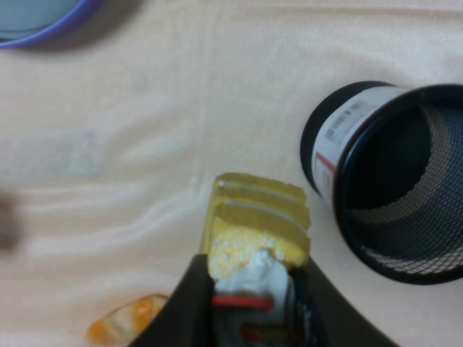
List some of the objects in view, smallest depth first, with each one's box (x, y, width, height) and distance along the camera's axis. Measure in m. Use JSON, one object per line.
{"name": "blue bowl", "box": [0, 0, 104, 49], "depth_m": 0.228}
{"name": "gray blurry object", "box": [0, 0, 79, 40], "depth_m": 0.252}
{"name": "black mesh pen holder", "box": [301, 82, 162, 202], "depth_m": 0.283}
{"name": "orange and white object", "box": [87, 295, 81, 52], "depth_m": 0.288}

